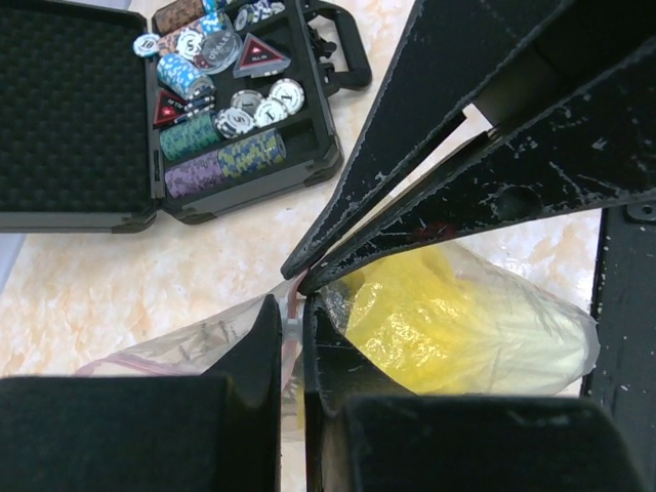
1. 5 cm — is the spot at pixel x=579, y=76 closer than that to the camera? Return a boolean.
false
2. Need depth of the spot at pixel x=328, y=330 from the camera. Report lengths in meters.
The depth is 0.110 m.
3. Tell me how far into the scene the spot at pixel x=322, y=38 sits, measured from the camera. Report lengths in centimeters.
The camera is 52.8 cm from the spot at pixel x=322, y=38.
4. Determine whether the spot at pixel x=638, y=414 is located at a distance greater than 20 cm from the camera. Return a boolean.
true
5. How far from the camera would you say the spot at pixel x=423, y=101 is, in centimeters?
I'd say 8.3 cm.
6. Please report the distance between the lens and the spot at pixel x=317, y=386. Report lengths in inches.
Approximately 3.0 in.
